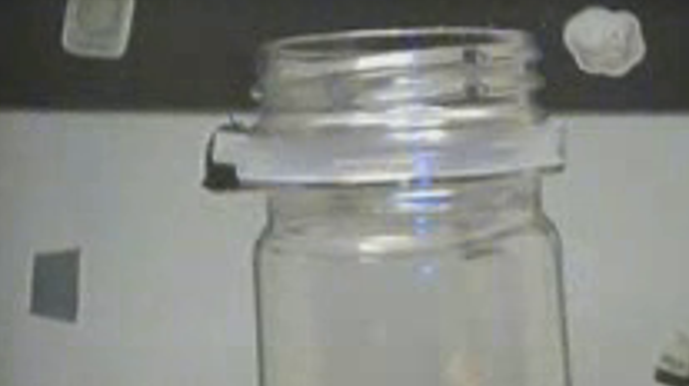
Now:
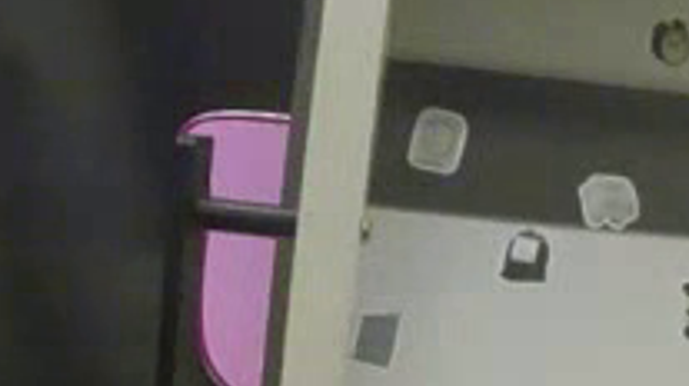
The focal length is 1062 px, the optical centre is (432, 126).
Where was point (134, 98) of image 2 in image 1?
out of view
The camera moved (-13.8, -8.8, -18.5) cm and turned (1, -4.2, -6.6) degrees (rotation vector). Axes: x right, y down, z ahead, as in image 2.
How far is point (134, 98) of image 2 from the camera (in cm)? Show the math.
Match in image 1: out of view, so can't triangulate
Estimated depth ≈ 79.4 cm
